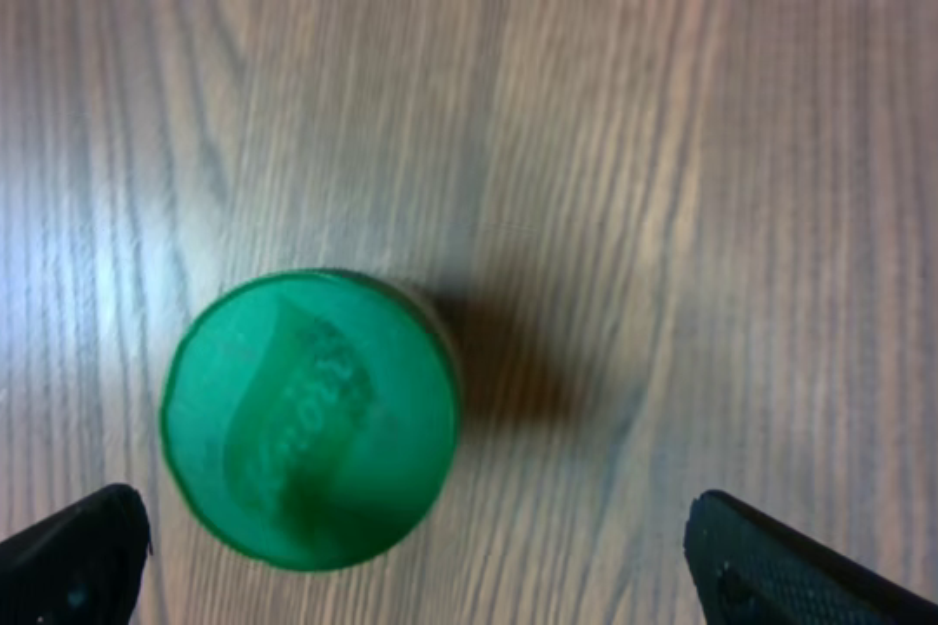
The green lid — left of the gripper or not? (yes/no)
Yes
In the camera on the hand, the green lid is how much up or down from the gripper center line? Tell me briefly.
Nudge it 7 mm up.
If the gripper moves 10 mm in the direction it points, is it still short of the green lid, or not? (yes/no)
Yes
